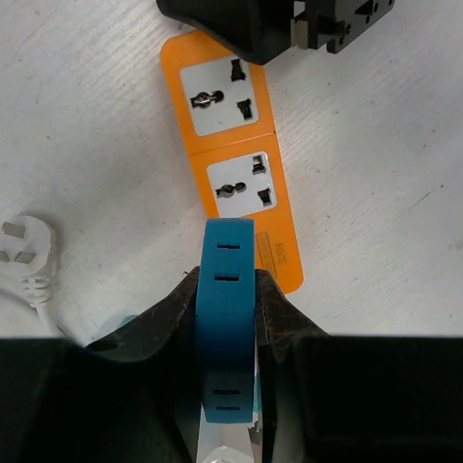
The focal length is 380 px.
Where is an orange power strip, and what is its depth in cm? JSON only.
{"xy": [218, 91], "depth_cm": 18.8}
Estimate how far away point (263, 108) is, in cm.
19.9
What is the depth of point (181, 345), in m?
0.075
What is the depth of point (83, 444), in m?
0.038
